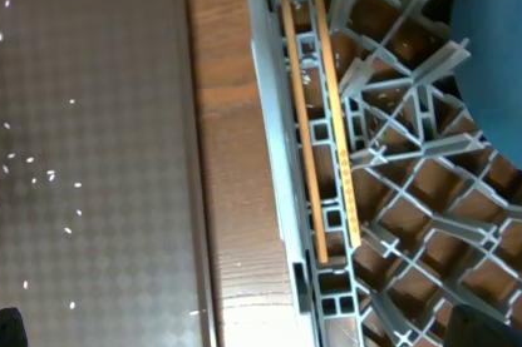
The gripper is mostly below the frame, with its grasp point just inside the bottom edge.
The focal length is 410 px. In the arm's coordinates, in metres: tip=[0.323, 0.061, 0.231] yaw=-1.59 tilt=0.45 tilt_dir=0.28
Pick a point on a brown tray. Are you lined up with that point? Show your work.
Brown tray: at (29, 58)
Spot straight below the gripper: (282, 235)
Offset right in the image ≈ -0.222 m
Offset up in the image ≈ 0.152 m
Image right, in the arm's axes = (cos(yaw), sin(yaw)) = (cos(-1.59), sin(-1.59)) = (-0.019, -1.000)
Image up, in the arm's axes = (-sin(yaw), cos(yaw)) = (1.000, -0.019)
Move = offset right × image right + offset up × image up = -0.222 × (-0.019, -1.000) + 0.152 × (1.000, -0.019) = (0.156, 0.219) m
Target = tip + move = (0.323, 0.061) + (0.156, 0.219) = (0.479, 0.280) m
Distance to move = √(0.156² + 0.219²) = 0.269 m
Lined up (within 0.02 m)? 0.269 ≥ 0.02, so no
